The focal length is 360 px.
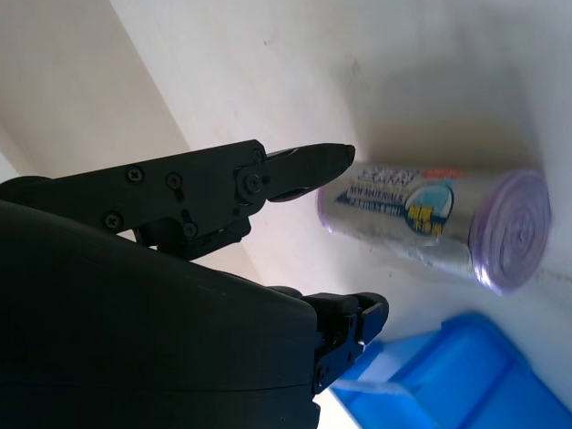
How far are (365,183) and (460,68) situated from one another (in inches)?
2.78

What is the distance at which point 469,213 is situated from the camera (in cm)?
13.6

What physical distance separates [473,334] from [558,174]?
0.390 ft

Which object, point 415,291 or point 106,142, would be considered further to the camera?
point 106,142

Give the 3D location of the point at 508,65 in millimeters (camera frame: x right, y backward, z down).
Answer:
(89, -141, -60)

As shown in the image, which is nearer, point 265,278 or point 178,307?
point 178,307

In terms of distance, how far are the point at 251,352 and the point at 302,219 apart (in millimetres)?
322

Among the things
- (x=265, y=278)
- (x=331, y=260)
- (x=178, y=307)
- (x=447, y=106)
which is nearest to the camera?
(x=178, y=307)

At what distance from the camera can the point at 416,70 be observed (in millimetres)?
178

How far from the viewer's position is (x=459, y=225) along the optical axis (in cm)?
13.9

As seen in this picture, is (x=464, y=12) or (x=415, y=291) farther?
(x=415, y=291)

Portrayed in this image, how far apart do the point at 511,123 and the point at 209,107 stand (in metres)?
0.373

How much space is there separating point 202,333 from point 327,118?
21.9 centimetres

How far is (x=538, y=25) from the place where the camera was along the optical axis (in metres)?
0.125

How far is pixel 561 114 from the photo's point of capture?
0.135m

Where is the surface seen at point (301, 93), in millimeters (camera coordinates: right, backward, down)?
(12, -272, -92)

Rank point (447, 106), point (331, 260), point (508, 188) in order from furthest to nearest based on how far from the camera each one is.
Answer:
point (331, 260) > point (447, 106) > point (508, 188)

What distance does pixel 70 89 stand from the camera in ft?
2.121

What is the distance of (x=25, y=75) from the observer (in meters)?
0.611

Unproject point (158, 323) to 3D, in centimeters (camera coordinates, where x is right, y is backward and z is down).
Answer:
(-2.1, -6.1, 1.8)

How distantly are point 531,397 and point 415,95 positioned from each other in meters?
0.182

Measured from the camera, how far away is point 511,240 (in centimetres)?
13.9

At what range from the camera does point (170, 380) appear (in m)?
0.063
